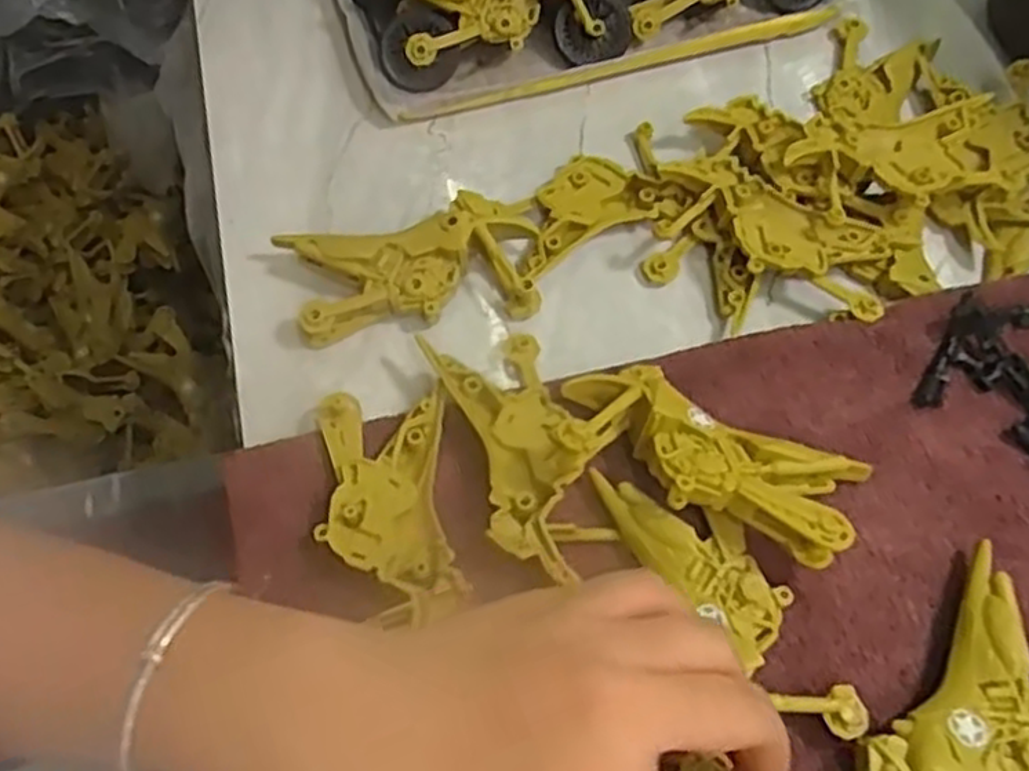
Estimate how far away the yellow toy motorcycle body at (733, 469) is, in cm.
31.7
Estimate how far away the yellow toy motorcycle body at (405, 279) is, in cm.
37.2
